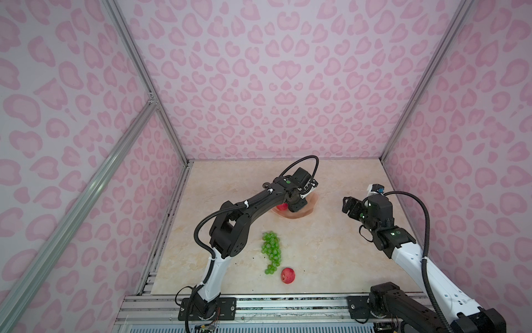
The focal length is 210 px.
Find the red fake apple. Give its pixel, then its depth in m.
(288, 276), 0.777 m
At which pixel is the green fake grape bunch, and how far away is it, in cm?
(271, 247), 85.0 cm
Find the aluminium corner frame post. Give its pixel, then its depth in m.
(133, 48), 0.787 m
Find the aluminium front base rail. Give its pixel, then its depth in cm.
(132, 308), 76.3 cm
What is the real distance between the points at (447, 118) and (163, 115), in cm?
124.0
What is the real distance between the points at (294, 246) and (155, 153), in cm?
78.2
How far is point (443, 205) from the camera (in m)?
0.850
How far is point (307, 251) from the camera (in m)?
0.884
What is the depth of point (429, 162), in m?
0.919
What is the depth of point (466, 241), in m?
0.754
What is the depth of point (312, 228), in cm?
95.6
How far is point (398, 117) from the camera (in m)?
1.058
